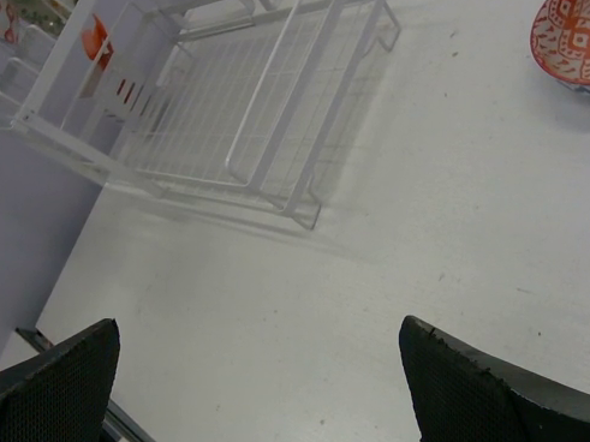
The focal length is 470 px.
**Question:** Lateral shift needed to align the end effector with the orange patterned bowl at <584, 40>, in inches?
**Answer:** 10.0 in to the right

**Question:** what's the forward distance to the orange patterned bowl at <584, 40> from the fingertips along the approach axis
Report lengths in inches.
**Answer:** roughly 11.3 in

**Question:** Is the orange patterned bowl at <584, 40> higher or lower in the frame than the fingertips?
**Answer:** higher

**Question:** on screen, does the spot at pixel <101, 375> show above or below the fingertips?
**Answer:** below

